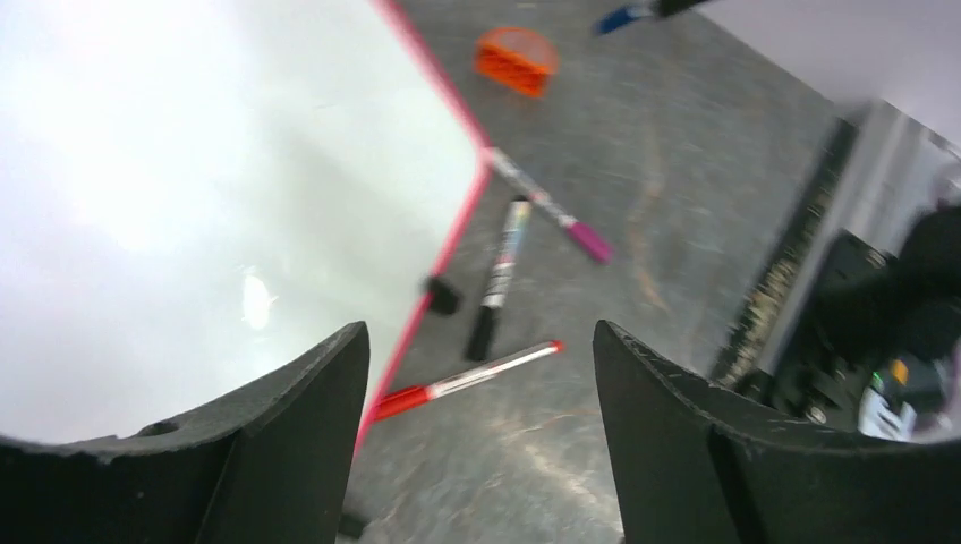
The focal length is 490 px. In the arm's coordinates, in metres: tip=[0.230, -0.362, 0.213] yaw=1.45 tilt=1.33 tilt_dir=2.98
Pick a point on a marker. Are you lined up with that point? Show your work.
Marker: at (415, 396)
Going straight down, the gripper lands at: (441, 429)
Error right in the image ≈ -0.019 m
Error up in the image ≈ 0.020 m
Image right, in the arm's axes = (cos(yaw), sin(yaw)) = (cos(1.45), sin(1.45)) = (0.121, 0.993)
Image up, in the arm's axes = (-sin(yaw), cos(yaw)) = (-0.993, 0.121)
Move = error right * image right + error up * image up = -0.019 * (0.121, 0.993) + 0.020 * (-0.993, 0.121) = (-0.022, -0.016) m
New position = tip + move = (0.230, -0.362) + (-0.022, -0.016) = (0.208, -0.378) m
Distance to move = sqrt((-0.022)^2 + (-0.016)^2) = 0.027 m
Lined up (within 0.02 m)? 0.027 >= 0.02, so no
